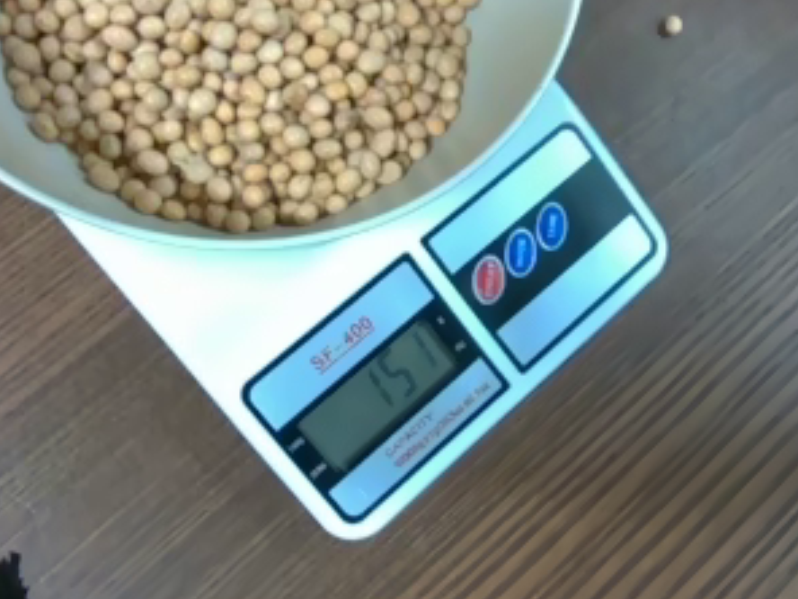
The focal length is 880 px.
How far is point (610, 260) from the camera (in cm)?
30.0
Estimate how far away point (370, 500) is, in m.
0.271
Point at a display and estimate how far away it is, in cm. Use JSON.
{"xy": [386, 387], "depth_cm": 27.4}
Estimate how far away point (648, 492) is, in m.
0.309
